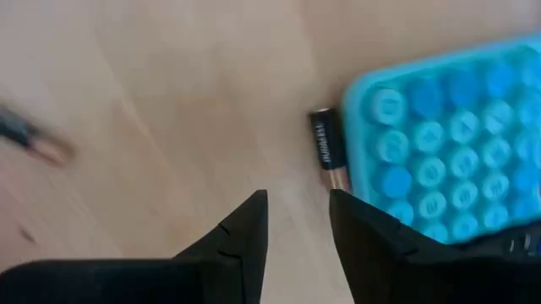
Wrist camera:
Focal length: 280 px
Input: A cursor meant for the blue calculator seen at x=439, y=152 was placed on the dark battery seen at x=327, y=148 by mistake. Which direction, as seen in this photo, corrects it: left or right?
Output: right
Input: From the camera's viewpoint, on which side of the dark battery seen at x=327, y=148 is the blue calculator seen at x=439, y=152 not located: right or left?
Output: left
